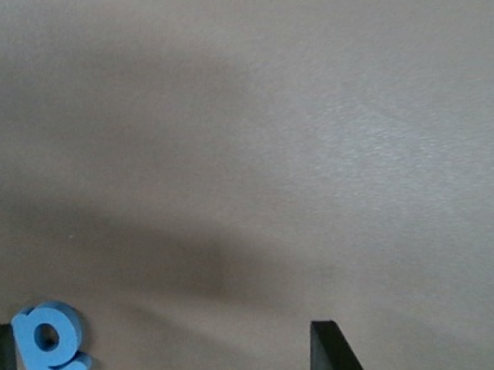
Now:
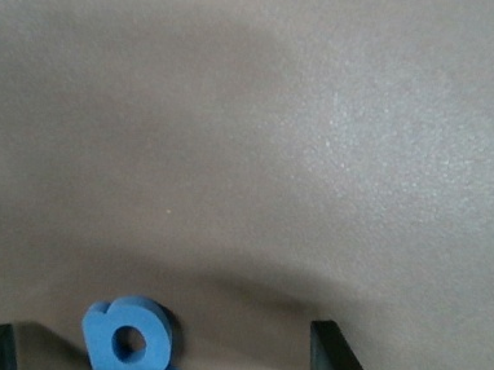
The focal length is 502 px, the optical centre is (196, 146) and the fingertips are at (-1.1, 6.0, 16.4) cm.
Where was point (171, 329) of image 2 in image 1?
[79, 325]
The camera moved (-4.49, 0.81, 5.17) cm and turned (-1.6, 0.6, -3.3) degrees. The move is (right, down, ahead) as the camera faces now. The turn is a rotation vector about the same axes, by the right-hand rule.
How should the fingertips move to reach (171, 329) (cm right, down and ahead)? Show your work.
Match in image 1: (79, 325)
Lens distortion: small
With the camera's turn undone = (79, 325) rotated by (1.6, -0.6, 3.3) degrees = (65, 303)
Parallax in x = 65 − 171 = -106 px
Pixels from centre = 65 − 196 = -131 px
Depth = (focal length × move right − pixels from centre × move ahead) / parallax = (502 × (-4.49) − (-131) × 5.17) / (-106) = (-2253.98 − (-677.27)) / (-106) = -1576.71 / (-106) = 14.9 cm
Right of the camera = (x − centre x) × depth / focal length = (171 − 196) × 14.9 / 502 = -0.7 cm
Down from the camera = (y − centre y) × depth / focal length = (329 − 146) × 14.9 / 502 = 5.4 cm
From the fingertips = (right, down, depth) − fingertips = (-0.7, 5.4, 14.9) − (-1.1, 6.0, 16.4) = (0.4, -0.6, -1.5) cm
Between the fingers? yes
